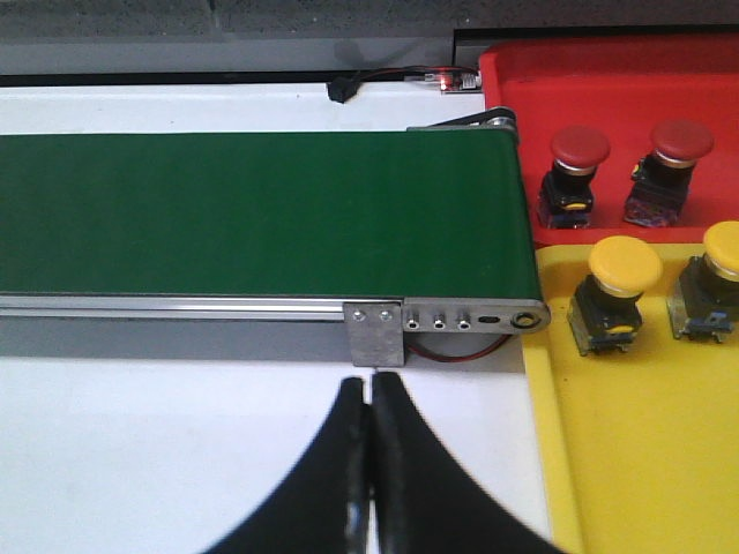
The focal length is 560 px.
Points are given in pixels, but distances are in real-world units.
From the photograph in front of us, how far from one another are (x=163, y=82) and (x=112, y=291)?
1.126 ft

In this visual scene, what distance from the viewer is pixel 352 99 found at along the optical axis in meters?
0.559

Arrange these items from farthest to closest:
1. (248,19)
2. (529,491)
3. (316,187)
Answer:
(248,19) > (316,187) > (529,491)

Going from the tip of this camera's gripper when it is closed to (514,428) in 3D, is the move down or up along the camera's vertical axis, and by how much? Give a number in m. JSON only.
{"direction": "down", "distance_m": 0.065}

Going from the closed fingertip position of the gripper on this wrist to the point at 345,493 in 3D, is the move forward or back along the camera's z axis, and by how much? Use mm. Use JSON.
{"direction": "back", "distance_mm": 44}

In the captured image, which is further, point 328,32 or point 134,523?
point 328,32

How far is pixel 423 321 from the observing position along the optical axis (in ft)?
1.038

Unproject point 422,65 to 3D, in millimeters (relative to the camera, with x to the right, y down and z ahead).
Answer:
(49, -200, 566)

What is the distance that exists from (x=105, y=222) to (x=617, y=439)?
13.35 inches

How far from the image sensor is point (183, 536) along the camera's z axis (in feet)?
1.015

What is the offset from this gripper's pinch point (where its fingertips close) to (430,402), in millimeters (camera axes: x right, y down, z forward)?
(34, 53, 232)

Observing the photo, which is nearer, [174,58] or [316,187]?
[316,187]

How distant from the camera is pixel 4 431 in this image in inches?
13.95

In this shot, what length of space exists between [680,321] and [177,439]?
12.46 inches

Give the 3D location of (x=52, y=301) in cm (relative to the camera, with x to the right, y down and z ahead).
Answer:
(-18.9, 2.2, 33.6)

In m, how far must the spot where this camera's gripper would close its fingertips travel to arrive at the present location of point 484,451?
0.232

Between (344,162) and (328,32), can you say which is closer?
(344,162)

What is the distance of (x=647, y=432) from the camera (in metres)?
0.322

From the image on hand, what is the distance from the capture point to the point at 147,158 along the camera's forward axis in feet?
1.333

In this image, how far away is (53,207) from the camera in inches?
15.01

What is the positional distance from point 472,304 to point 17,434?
0.951 ft

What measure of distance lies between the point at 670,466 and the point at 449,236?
0.174 metres

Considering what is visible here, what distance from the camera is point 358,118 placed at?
1.772ft

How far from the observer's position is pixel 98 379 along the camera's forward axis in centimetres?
37.5

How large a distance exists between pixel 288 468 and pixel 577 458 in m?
0.164

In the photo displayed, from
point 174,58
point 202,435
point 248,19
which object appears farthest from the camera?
point 174,58

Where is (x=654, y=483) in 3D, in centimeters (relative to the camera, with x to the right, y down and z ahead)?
(15.0, 11.6, 30.4)
